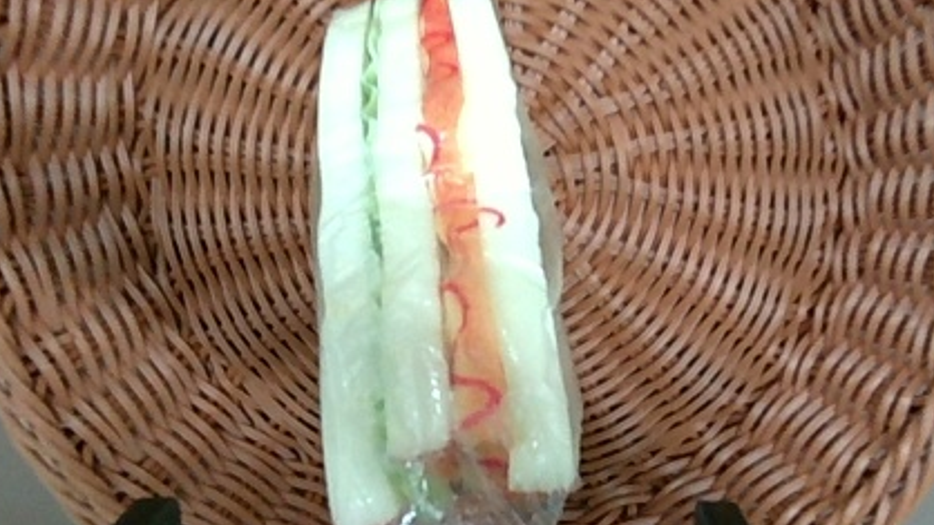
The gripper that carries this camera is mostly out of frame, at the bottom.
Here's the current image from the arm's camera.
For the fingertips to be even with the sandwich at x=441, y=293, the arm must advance 2.1 centimeters.
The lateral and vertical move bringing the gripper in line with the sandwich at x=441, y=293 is 0.2 centimeters to the left and 3.8 centimeters up.
